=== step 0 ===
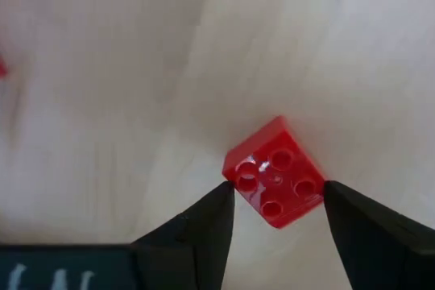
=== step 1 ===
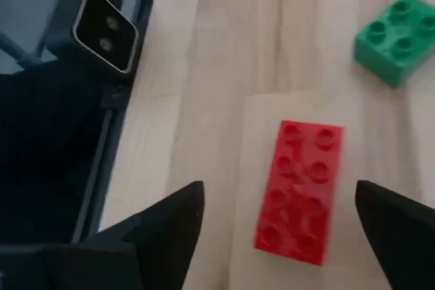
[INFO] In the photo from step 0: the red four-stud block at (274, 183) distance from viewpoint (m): 0.100
